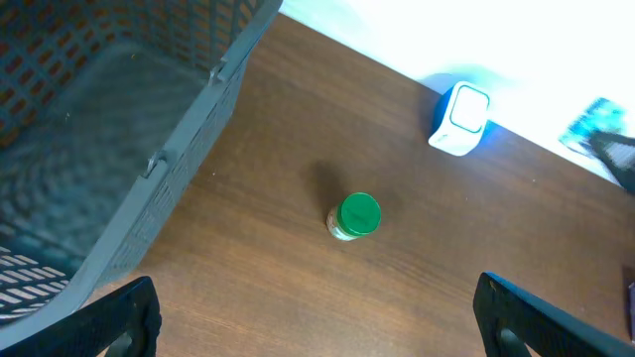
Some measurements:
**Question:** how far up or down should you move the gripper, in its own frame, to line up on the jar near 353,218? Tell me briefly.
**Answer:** Move the gripper 197 millimeters down.

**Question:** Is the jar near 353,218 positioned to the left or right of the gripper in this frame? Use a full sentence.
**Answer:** Relative to my fingers, the jar near 353,218 is on my right.

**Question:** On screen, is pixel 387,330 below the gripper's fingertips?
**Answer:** Yes.

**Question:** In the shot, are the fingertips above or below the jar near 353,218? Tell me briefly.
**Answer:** The fingertips appear below the jar near 353,218 in the shot.

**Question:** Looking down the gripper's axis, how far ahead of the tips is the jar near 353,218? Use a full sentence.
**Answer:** The forward distance from the fingertips along the tool axis to the jar near 353,218 is 344 millimeters.

